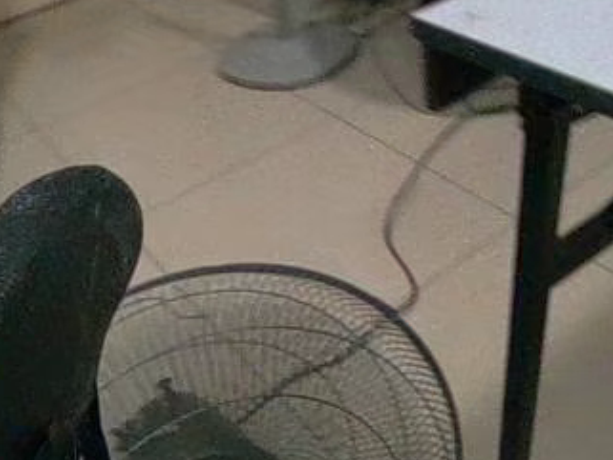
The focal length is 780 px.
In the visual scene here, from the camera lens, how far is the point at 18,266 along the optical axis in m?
0.07

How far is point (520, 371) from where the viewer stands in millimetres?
660

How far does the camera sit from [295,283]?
68.5 cm

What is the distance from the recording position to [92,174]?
0.10 metres

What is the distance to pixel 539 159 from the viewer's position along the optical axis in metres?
0.52

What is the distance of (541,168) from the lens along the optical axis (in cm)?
52.8

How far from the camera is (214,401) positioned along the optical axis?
2.285 ft

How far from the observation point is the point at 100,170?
9.8cm

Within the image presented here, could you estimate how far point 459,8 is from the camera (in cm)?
52.5
